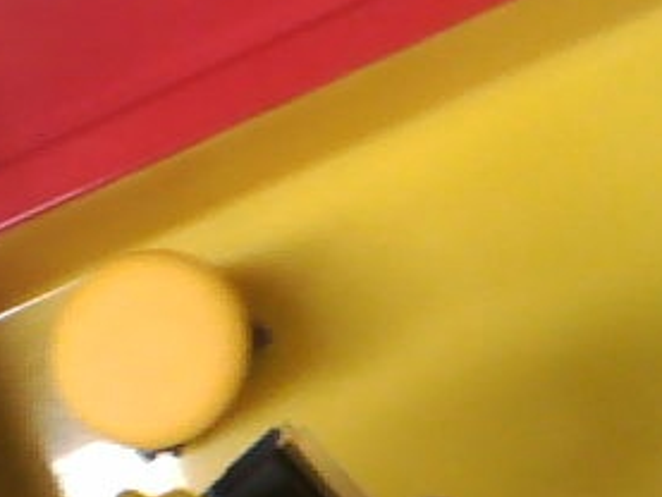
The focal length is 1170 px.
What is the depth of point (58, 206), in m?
0.277
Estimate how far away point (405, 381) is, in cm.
29.8
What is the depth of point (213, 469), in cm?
29.6
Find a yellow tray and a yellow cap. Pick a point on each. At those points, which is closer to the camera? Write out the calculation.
Yellow tray: at (624, 268), depth ≈ 29.8 cm
Yellow cap: at (151, 335), depth ≈ 22.7 cm
Compare the depths: 22.7 < 29.8
Closer: yellow cap
